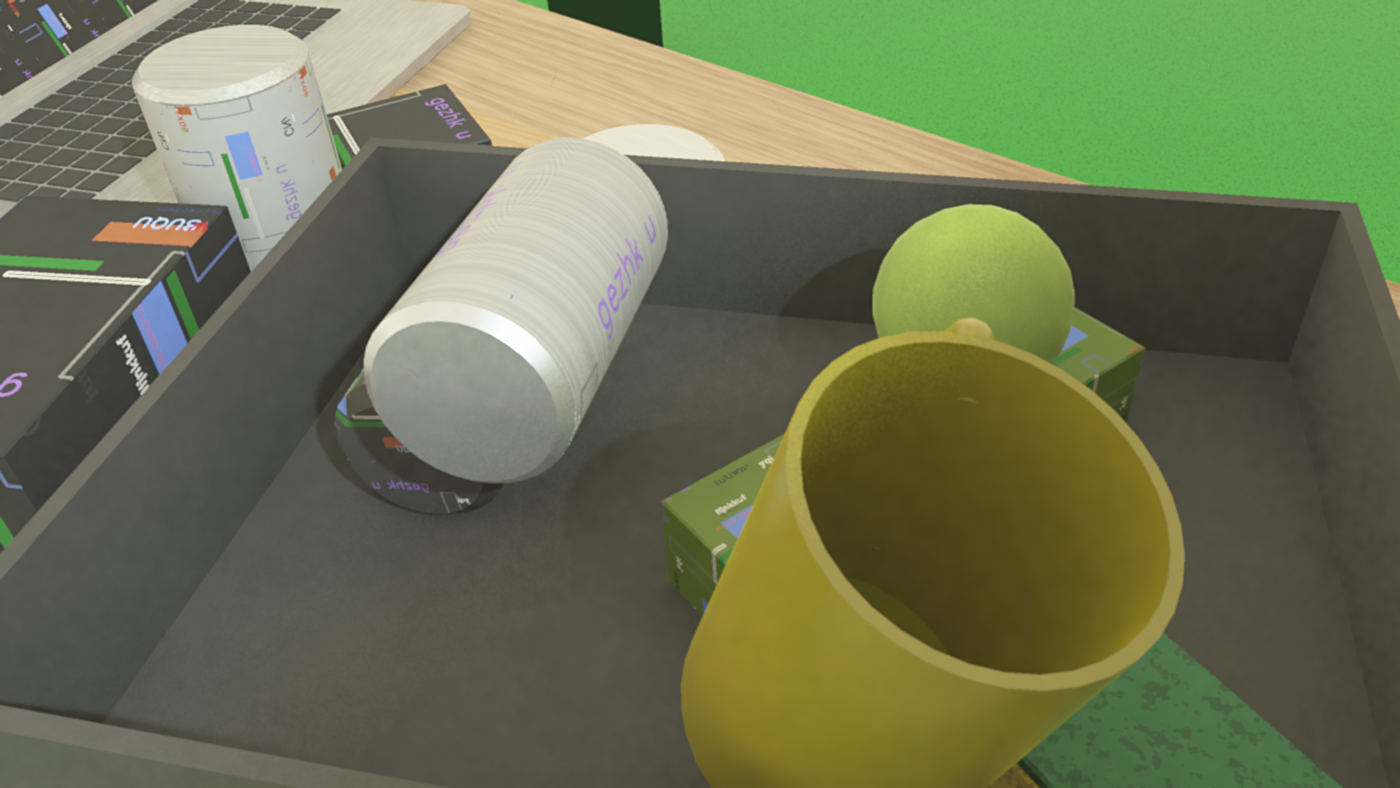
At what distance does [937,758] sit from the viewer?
239 millimetres

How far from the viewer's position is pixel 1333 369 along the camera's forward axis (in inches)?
16.71

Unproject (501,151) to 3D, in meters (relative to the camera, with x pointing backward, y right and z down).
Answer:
(-0.504, -0.085, -0.104)

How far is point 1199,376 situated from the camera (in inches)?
18.83

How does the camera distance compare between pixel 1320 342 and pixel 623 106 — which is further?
pixel 623 106

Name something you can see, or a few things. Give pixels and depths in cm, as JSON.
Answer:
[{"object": "box", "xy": [94, 324], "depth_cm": 44.2}]

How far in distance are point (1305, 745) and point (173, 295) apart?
1.422 ft

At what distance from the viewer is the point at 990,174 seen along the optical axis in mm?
615

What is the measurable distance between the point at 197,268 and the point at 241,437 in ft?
0.31

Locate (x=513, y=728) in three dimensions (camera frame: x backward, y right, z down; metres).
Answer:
(-0.368, -0.058, 0.104)

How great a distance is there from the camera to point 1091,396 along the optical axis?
0.846ft

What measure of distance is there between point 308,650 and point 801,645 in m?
0.22

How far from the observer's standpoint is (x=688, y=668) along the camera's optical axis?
0.31 meters

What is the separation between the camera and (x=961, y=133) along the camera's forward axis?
2242 mm

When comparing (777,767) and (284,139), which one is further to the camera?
(284,139)

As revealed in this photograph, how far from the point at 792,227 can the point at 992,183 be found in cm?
8.3

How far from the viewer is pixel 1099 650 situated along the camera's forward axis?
9.91 inches

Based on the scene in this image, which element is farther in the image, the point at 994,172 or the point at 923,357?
the point at 994,172
